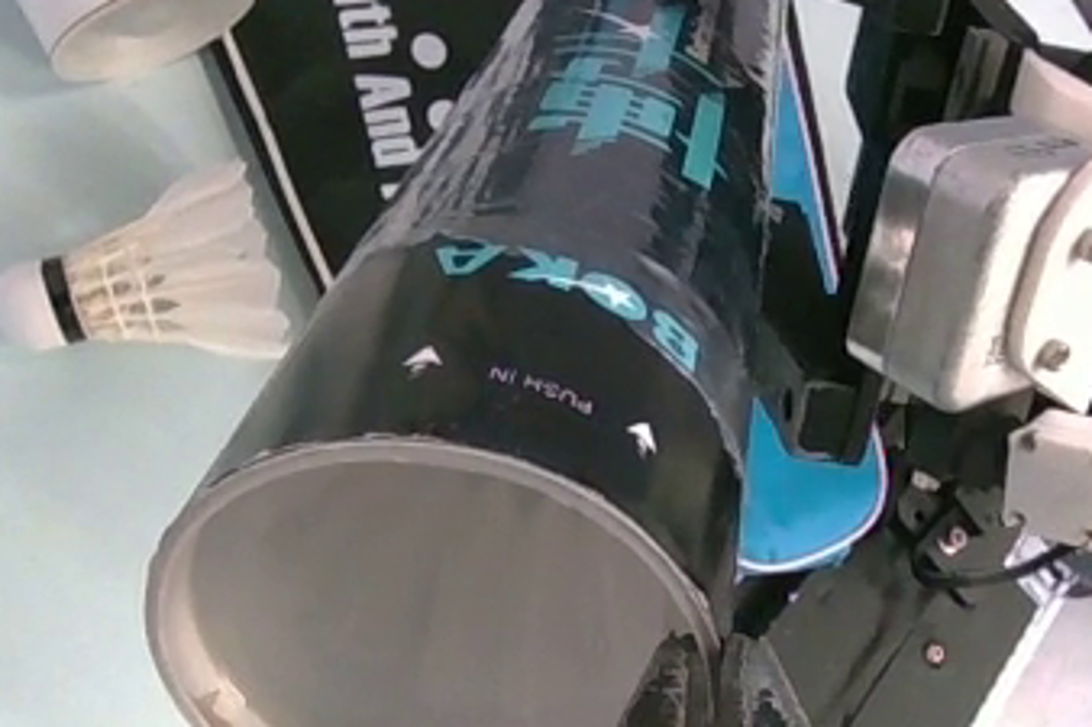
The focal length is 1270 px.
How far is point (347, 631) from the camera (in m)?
0.16
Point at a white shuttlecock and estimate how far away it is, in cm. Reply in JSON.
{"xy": [185, 276], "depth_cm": 38.8}
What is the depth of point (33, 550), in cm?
38.7
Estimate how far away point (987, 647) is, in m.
0.62
